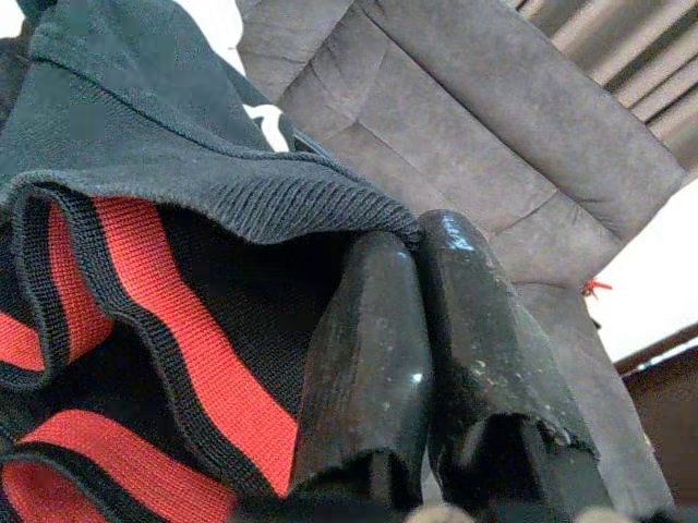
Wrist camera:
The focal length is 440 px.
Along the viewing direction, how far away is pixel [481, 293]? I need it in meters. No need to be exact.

0.07 meters

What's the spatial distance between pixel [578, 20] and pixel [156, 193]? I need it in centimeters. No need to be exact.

103 centimeters

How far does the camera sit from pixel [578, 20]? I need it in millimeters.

872 millimeters

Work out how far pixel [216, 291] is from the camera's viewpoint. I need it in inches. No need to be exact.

4 inches

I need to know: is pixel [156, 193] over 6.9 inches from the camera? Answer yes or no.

no

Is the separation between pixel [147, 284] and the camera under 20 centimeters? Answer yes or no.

yes

